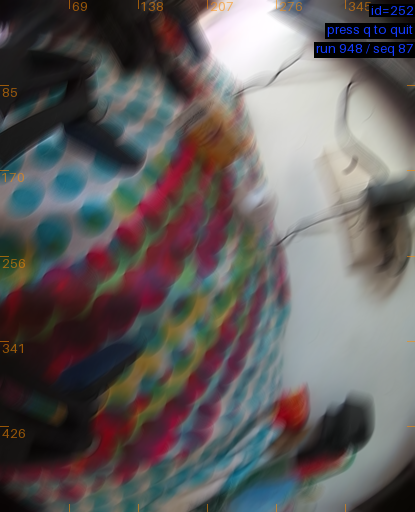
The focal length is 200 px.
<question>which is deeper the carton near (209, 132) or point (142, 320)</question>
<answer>carton near (209, 132)</answer>
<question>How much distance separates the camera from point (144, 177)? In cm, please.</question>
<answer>15.7</answer>
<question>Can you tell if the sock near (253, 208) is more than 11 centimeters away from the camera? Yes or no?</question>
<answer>yes</answer>
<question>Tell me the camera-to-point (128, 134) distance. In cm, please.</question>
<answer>15.2</answer>
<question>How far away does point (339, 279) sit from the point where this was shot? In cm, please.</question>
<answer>21.2</answer>
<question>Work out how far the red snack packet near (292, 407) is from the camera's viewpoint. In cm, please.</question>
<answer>21.1</answer>
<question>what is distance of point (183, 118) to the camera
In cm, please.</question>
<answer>18.7</answer>
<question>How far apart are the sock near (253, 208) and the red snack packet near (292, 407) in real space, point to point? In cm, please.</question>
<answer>29.9</answer>
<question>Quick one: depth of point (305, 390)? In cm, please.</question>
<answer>21.2</answer>
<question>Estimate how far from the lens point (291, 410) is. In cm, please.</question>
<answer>20.9</answer>
